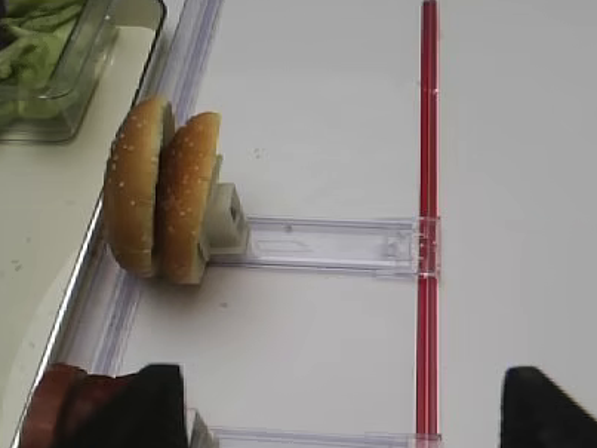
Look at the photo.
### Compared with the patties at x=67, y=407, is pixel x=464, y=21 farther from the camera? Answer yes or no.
Yes

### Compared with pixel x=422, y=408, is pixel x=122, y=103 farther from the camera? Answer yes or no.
Yes

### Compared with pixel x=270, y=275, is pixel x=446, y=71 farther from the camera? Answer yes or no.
Yes

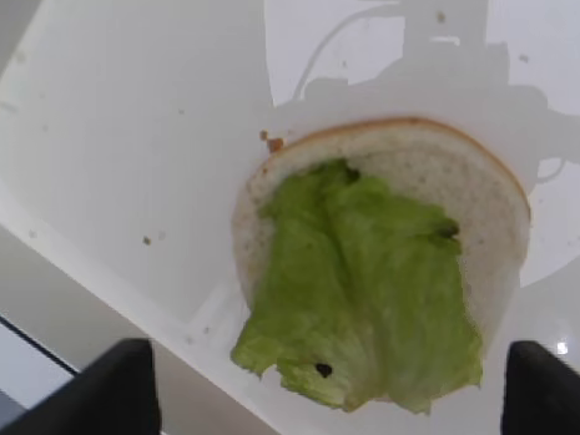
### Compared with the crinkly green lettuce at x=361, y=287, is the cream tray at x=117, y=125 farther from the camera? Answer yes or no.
Yes

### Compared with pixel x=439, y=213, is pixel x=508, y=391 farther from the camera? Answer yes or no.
No

